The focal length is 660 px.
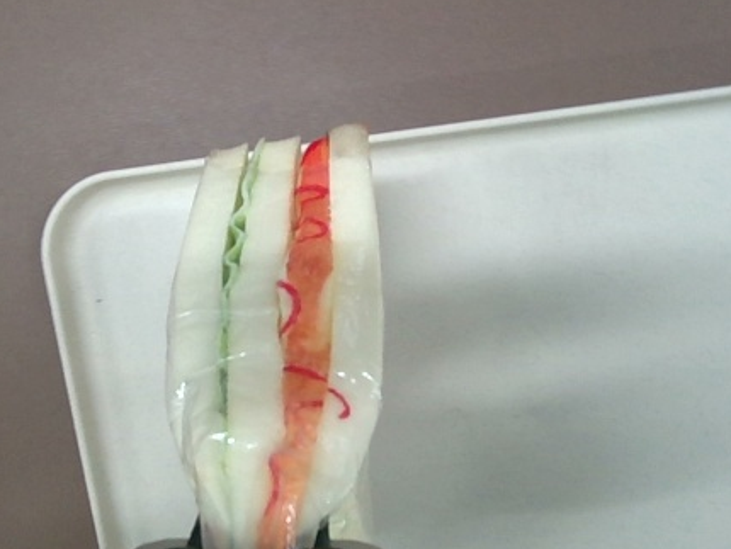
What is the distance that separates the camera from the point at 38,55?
0.872ft

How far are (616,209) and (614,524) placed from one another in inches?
5.44

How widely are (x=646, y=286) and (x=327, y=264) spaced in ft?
0.576

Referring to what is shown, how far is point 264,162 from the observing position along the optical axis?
0.191 meters

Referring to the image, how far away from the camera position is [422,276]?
27.9 centimetres

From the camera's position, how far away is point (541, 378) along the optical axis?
286mm

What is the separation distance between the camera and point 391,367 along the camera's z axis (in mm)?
283

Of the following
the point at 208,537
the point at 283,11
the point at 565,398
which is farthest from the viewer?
the point at 565,398

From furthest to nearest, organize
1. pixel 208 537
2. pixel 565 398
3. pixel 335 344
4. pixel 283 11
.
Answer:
pixel 565 398, pixel 283 11, pixel 335 344, pixel 208 537

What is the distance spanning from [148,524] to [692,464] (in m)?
0.242

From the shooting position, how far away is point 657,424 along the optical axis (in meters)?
0.290

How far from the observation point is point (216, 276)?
16.0cm

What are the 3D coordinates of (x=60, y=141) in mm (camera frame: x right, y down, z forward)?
(-128, -56, 270)

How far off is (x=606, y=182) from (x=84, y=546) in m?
0.280

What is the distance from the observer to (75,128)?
0.270 metres

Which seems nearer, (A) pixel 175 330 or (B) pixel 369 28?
(A) pixel 175 330

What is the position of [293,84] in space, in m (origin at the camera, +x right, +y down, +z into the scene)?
(-0.030, -0.077, 0.270)

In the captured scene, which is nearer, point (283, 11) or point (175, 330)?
point (175, 330)

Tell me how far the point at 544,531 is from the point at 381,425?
0.288 ft

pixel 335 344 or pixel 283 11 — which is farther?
pixel 283 11

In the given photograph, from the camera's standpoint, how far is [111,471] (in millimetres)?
283

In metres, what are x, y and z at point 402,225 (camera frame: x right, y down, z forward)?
(0.015, -0.020, 0.277)

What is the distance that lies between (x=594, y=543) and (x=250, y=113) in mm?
239
